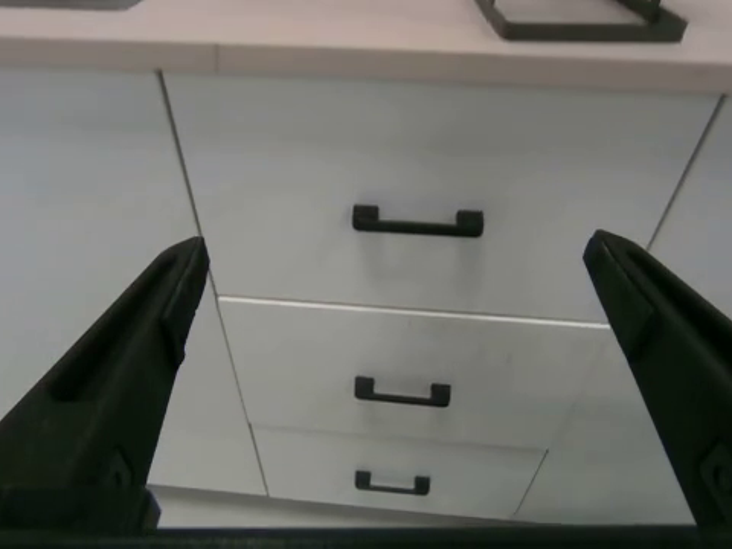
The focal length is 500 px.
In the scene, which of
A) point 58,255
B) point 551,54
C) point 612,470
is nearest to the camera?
point 551,54

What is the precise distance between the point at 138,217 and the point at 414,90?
0.246 meters

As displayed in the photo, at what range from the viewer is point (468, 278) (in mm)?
431

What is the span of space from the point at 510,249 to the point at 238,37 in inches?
9.99

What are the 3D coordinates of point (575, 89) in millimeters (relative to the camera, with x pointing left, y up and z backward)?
(-133, 118, -320)

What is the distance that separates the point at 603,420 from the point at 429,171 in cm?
37.1

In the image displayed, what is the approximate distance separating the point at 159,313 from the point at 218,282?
367 millimetres

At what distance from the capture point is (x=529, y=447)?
0.595 metres

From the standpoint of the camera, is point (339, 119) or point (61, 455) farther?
point (339, 119)

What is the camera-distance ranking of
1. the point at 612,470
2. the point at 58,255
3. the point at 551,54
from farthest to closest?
the point at 612,470 → the point at 58,255 → the point at 551,54

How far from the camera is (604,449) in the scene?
58.9 centimetres

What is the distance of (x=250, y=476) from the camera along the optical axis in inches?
27.15

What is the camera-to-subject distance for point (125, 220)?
0.414 metres

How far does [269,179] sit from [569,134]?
8.51 inches

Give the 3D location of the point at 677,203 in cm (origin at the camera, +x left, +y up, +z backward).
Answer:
(-23.2, 5.3, -37.3)

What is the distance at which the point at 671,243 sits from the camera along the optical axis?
0.395 meters

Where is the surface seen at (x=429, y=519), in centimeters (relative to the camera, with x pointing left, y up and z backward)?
(-10.3, -40.0, -80.8)

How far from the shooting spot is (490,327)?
46.6cm

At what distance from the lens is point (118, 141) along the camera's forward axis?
1.203 ft

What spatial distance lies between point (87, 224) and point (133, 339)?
1.266ft

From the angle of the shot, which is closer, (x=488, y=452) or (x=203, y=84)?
(x=203, y=84)

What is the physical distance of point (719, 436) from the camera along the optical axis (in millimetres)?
80

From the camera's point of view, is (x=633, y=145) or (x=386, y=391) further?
(x=386, y=391)
